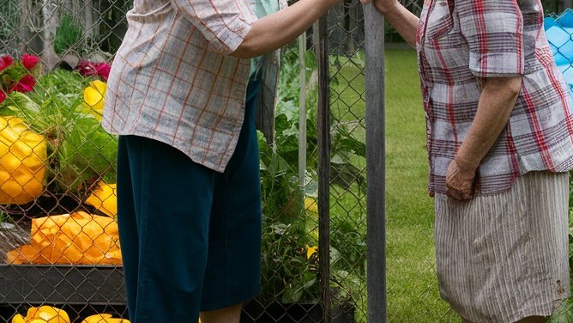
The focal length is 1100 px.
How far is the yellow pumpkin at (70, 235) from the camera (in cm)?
366.2
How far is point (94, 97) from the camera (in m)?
4.152
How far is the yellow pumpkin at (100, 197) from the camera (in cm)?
379.9
